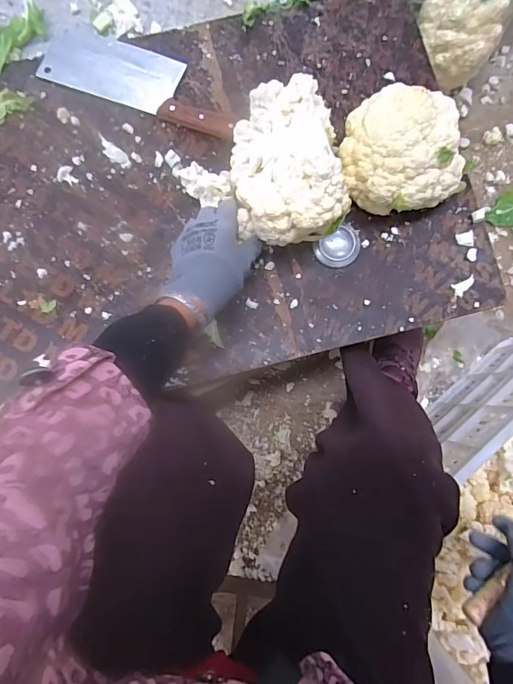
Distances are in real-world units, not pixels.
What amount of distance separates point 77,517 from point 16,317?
0.370m

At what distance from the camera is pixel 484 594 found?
0.454m

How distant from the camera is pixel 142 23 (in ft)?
2.087

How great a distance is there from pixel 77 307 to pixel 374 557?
0.457 m

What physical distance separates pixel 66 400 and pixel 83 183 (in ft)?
1.293

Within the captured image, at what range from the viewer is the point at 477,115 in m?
0.964

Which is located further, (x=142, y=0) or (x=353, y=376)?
(x=142, y=0)

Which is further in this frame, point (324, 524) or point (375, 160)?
point (375, 160)

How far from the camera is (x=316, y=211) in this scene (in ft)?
1.534

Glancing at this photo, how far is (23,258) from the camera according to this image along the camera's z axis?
0.578 meters

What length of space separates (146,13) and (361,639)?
2.710 feet

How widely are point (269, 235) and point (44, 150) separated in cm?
35.3

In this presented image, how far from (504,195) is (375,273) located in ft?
1.826

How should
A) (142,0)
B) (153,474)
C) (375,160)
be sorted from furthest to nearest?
(142,0)
(375,160)
(153,474)

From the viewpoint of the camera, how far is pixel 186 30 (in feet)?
2.081

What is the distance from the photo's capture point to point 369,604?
0.342 m

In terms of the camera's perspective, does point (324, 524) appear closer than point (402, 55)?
Yes

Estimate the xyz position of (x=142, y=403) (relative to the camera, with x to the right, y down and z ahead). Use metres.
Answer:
(-0.097, 0.052, 0.360)

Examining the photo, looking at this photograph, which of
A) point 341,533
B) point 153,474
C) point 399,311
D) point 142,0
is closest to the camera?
point 153,474

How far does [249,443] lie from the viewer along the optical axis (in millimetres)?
861

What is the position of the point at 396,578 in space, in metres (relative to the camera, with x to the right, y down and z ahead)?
(0.112, 0.189, 0.340)

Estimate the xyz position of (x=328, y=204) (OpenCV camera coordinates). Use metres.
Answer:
(0.079, -0.150, 0.465)

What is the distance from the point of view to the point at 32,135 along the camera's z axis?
0.602 metres
